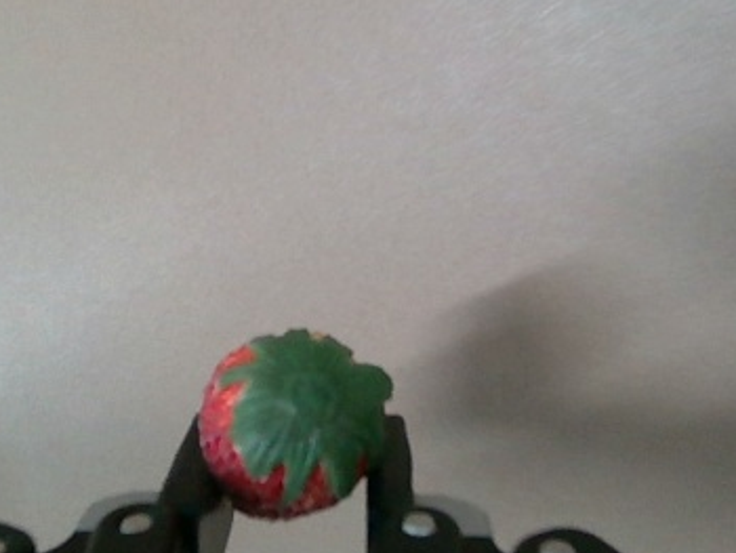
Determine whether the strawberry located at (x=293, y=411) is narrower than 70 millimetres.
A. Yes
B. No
A.
